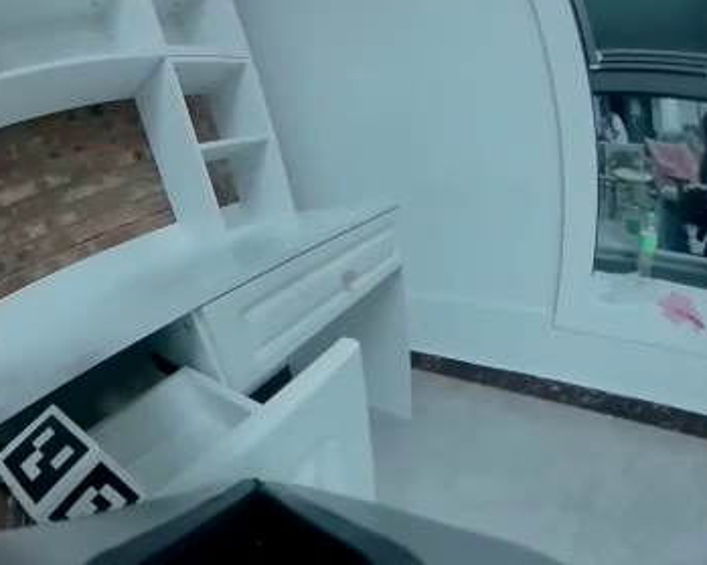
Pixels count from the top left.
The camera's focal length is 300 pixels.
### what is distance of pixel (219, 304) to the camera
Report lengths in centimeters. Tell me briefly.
It's about 36.1 cm away.

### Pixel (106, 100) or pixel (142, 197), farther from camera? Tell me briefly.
Pixel (142, 197) is the more distant one.

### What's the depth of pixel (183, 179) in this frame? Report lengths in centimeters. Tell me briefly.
It's 73.5 cm away.

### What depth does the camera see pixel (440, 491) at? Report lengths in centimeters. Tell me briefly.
The depth is 76.1 cm.

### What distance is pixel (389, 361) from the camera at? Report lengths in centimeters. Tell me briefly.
Looks like 96.0 cm.

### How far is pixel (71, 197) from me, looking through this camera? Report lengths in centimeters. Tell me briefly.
I'd say 62.2 cm.

